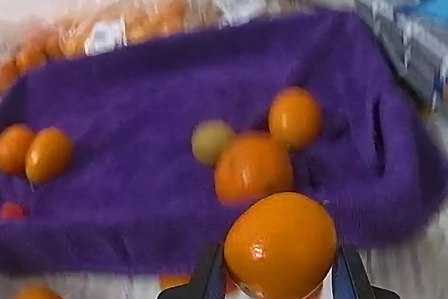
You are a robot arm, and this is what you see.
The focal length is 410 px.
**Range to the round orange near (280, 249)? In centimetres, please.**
10 cm

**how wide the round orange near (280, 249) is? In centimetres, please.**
3 cm

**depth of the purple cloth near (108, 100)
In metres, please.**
0.34 m

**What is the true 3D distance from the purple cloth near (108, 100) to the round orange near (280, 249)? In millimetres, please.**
288 mm

